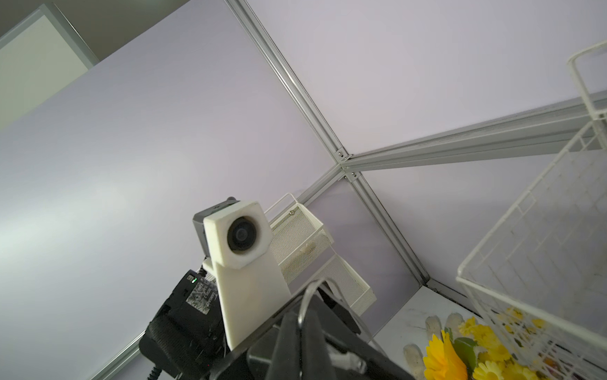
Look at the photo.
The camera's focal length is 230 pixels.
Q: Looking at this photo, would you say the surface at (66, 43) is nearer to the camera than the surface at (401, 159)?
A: No.
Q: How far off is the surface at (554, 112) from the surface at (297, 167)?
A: 0.486 m.
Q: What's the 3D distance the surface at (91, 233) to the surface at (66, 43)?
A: 0.502 m.
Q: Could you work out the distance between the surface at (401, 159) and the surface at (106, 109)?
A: 0.656 m.
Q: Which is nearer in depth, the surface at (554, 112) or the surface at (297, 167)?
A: The surface at (554, 112).
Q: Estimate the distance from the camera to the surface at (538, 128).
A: 0.207 m.
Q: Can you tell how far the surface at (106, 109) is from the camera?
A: 0.537 m.
